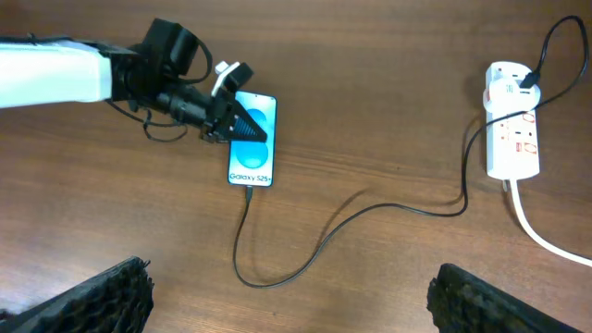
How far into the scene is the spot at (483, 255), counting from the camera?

approx. 43.2cm

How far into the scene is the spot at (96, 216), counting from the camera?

approx. 53.7cm

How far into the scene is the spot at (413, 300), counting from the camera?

approx. 42.3cm

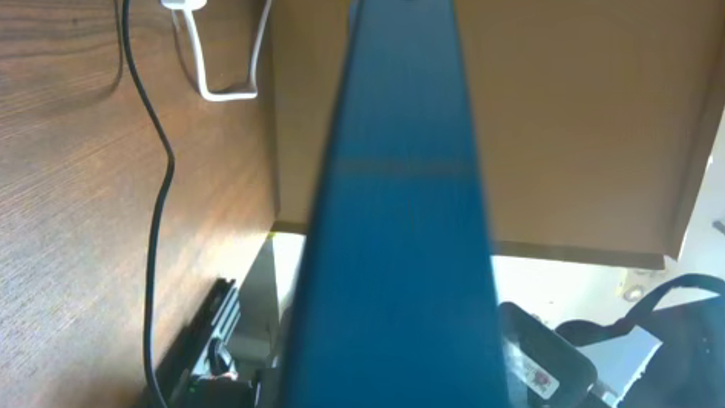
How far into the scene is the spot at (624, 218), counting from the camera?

approx. 88.1cm

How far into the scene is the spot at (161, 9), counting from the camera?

approx. 48.6cm

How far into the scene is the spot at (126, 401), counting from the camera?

approx. 44.6cm

